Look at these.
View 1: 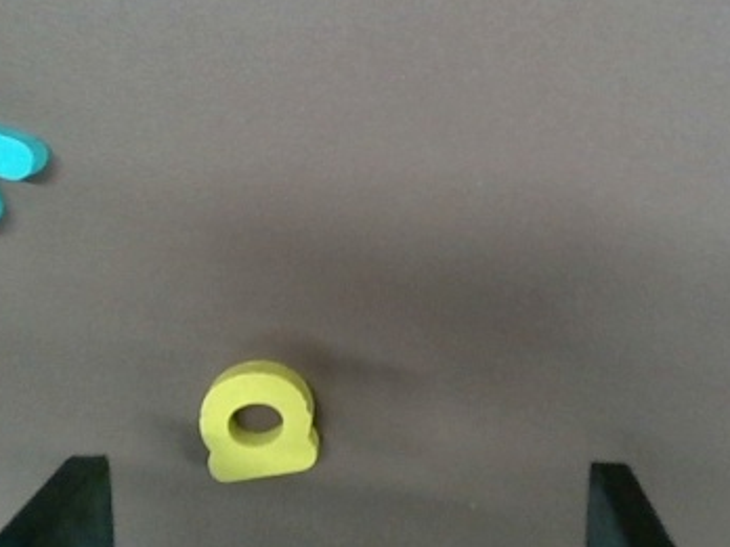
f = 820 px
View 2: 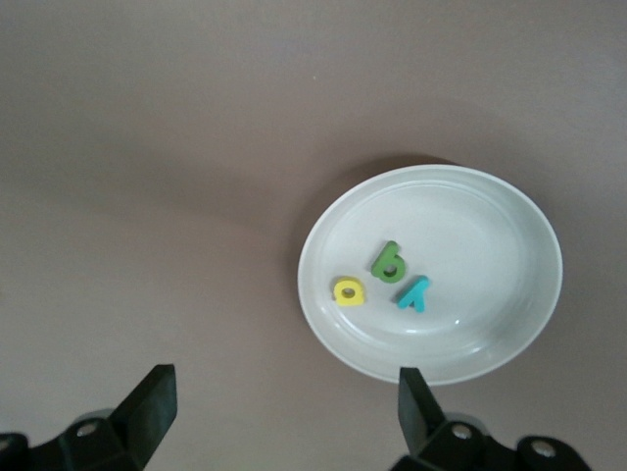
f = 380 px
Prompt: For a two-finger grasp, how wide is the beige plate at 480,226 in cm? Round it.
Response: 20 cm.

